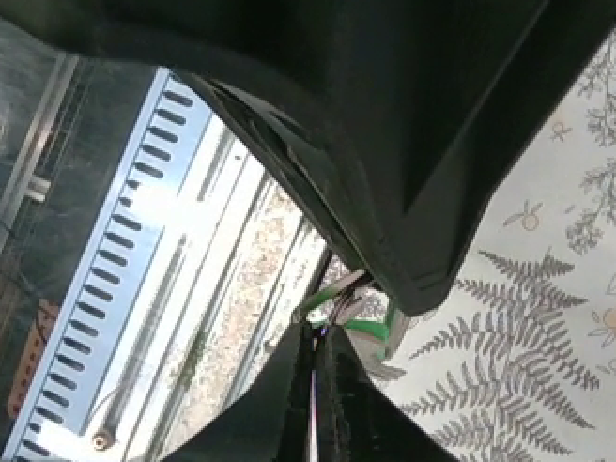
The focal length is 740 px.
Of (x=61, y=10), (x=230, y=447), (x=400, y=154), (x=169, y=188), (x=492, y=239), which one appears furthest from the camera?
(x=169, y=188)

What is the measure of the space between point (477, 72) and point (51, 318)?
368 mm

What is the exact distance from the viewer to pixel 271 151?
13.1cm

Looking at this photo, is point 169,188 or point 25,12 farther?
point 169,188

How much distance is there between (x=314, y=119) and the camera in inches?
3.72

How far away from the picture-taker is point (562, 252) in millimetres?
387

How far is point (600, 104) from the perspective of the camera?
15.18 inches

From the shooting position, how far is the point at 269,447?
0.084 m

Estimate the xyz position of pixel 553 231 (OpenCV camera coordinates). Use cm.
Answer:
(13.0, 0.1, 38.8)

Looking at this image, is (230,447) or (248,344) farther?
(248,344)

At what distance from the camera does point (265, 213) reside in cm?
41.3

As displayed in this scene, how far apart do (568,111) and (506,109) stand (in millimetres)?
271

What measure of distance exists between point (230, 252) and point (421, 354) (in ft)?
0.394

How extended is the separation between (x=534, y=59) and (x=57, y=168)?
1.164ft

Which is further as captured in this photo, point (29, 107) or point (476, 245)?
point (29, 107)

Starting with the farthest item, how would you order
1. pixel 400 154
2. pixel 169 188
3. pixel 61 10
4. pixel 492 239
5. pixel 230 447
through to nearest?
1. pixel 169 188
2. pixel 492 239
3. pixel 400 154
4. pixel 230 447
5. pixel 61 10

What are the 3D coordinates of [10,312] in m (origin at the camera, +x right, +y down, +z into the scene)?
(-0.176, 0.049, 0.436)

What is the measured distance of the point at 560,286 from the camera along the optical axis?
0.387 metres

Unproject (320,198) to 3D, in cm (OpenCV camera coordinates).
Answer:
(0.2, -0.6, 13.6)

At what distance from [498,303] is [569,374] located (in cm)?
5.3

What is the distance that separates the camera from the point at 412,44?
11.6cm

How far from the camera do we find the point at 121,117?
16.84 inches

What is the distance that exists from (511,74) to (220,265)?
11.76 inches
